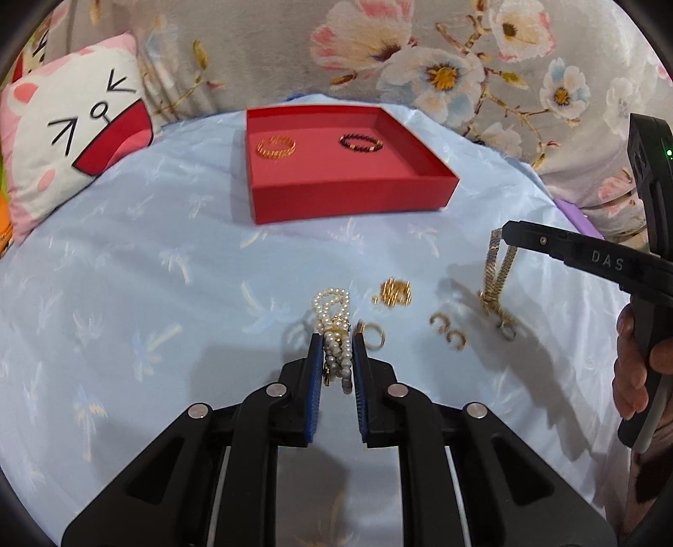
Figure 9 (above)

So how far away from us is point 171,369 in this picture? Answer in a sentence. Relative to the camera, point 171,369 sits at a depth of 0.141 m.
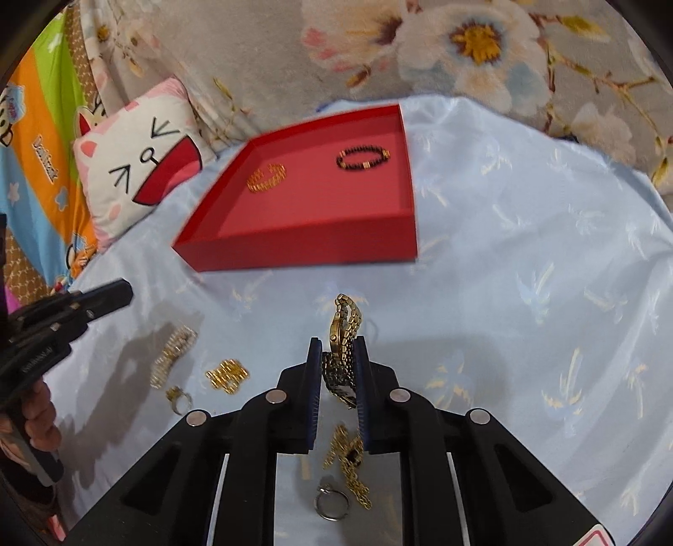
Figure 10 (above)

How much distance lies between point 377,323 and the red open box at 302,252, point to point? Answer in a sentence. Measured point to point, point 377,323 and the red open box at 302,252 are 0.084 m apart.
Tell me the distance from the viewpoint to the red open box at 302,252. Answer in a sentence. Relative to the camera, the red open box at 302,252 sits at a depth of 0.213 m.
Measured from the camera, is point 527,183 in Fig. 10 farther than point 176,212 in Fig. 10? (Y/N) N
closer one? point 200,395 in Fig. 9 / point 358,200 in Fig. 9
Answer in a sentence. Of point 200,395 in Fig. 9 and point 358,200 in Fig. 9, the shallower in depth is point 200,395 in Fig. 9.
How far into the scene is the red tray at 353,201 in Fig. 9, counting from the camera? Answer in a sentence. Measured from the camera, the red tray at 353,201 in Fig. 9 is 0.261 m away.
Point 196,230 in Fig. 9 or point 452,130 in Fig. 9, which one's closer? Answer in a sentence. Of point 452,130 in Fig. 9 and point 196,230 in Fig. 9, nearest the camera position is point 196,230 in Fig. 9.
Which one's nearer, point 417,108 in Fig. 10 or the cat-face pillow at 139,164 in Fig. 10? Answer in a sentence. Of point 417,108 in Fig. 10 and the cat-face pillow at 139,164 in Fig. 10, nearest the camera position is point 417,108 in Fig. 10.
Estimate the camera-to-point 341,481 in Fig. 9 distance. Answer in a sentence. Point 341,481 in Fig. 9 is at a depth of 0.115 m.
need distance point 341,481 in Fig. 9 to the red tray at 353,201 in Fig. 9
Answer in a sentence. The vector from point 341,481 in Fig. 9 to the red tray at 353,201 in Fig. 9 has a length of 0.245 m.
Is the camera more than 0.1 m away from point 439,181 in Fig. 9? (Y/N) Y
